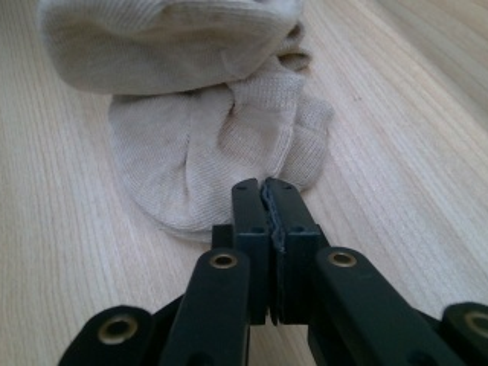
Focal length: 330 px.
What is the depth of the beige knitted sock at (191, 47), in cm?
9.5
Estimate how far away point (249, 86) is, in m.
0.112
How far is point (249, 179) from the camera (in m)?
0.099
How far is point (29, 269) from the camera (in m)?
0.115
